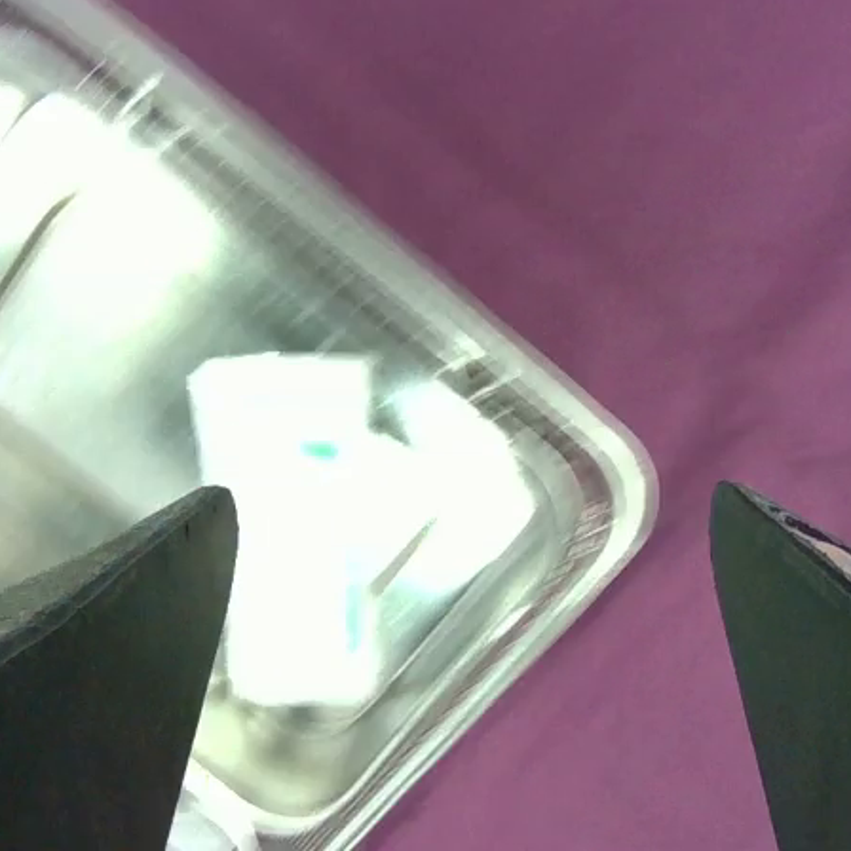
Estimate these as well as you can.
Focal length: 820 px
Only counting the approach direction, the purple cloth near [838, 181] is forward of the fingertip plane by 14.6 cm.
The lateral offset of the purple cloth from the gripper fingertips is 12.2 cm to the right.
